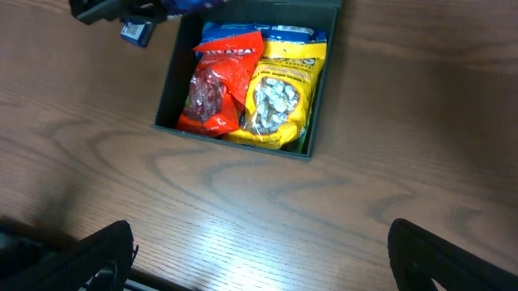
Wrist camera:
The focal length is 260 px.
<question>Could you estimate how far the yellow packet is from the fingertips of the gripper? Roughly is fine. Tell me briefly.</question>
<answer>10 in, roughly.</answer>
